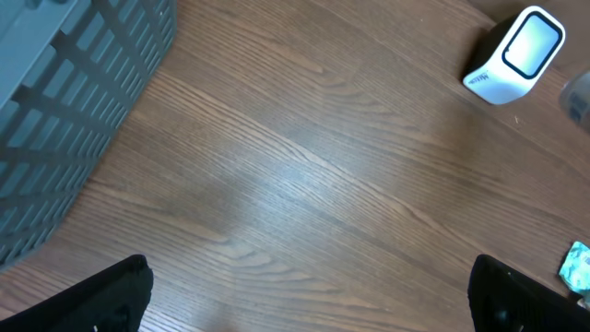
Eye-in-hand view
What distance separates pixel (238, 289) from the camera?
16.1 inches

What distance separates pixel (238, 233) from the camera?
16.2 inches

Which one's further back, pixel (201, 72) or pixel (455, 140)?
Pixel (455, 140)

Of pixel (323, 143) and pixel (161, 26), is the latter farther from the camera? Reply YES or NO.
NO

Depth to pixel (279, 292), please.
16.6 inches

